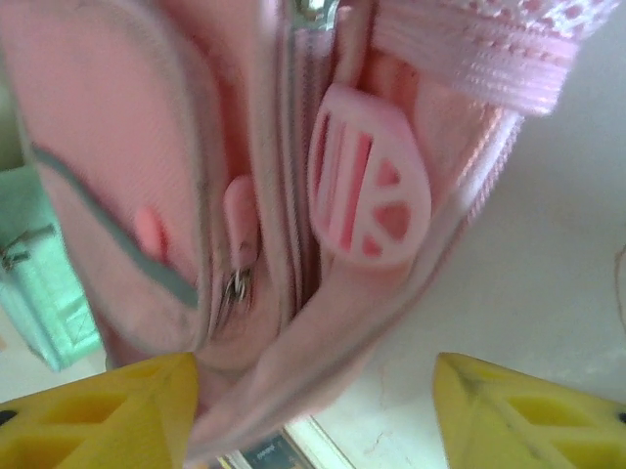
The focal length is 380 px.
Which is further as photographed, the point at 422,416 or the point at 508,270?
the point at 422,416

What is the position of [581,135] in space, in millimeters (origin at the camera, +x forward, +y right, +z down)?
(101, 72, -26)

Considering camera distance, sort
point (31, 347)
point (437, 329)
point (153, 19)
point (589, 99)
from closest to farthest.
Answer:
point (589, 99)
point (153, 19)
point (437, 329)
point (31, 347)

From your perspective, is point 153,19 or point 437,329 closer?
point 153,19

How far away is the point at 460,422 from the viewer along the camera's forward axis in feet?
0.257

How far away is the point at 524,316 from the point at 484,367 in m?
0.062

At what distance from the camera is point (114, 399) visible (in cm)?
7.1

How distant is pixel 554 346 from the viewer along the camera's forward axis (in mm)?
130

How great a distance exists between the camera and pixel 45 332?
44.4 cm

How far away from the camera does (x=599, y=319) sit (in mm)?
117

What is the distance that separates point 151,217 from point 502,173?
0.132 m

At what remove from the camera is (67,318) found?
1.512 feet

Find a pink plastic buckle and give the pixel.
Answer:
(367,176)

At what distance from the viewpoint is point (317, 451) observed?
11.05 inches

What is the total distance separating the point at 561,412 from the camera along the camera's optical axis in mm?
69

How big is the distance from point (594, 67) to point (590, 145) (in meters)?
0.019

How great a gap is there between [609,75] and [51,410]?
0.455ft

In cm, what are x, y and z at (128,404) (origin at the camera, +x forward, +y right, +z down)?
(6.7, -3.2, 3.0)
